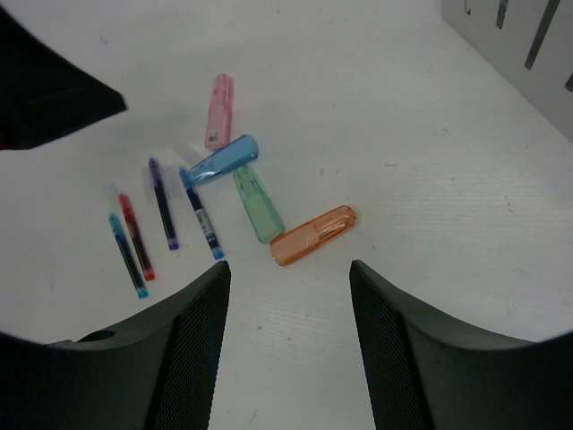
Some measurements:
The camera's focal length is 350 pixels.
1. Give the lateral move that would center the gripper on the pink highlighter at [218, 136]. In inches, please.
left: 3.1 inches
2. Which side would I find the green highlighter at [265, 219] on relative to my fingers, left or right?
left
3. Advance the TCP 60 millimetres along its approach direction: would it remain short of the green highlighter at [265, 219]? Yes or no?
yes
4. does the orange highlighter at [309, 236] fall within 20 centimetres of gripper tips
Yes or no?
yes
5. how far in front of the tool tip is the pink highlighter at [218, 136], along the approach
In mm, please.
~223 millimetres
